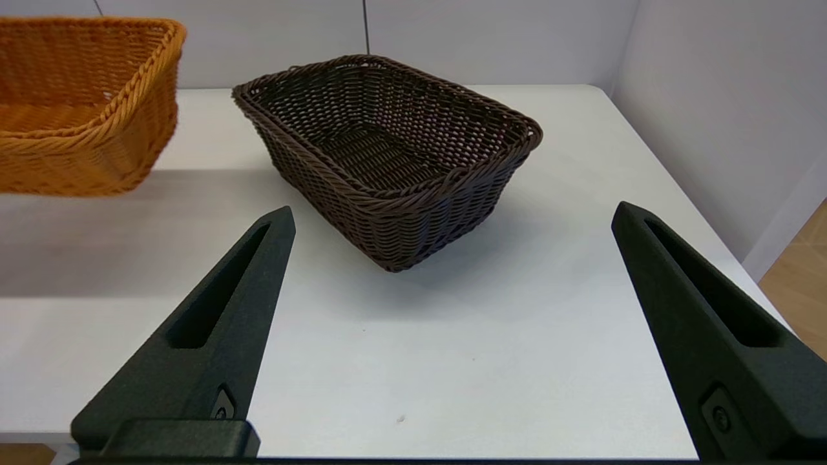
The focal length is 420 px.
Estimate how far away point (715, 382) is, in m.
0.08
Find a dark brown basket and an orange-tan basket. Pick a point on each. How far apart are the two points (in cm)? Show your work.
Dark brown basket: at (387, 148), depth ≈ 53.2 cm
Orange-tan basket: at (84, 109), depth ≈ 46.8 cm
Offset in the image plane ≈ 34.0 cm
Depth offset = 53.2 − 46.8 = 6.4 cm
Distance = √(offset in the image plane² + depth offset²) = √(34.0² + 6.4²) = 34.6 cm
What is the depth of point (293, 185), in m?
0.49
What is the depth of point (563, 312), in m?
0.34
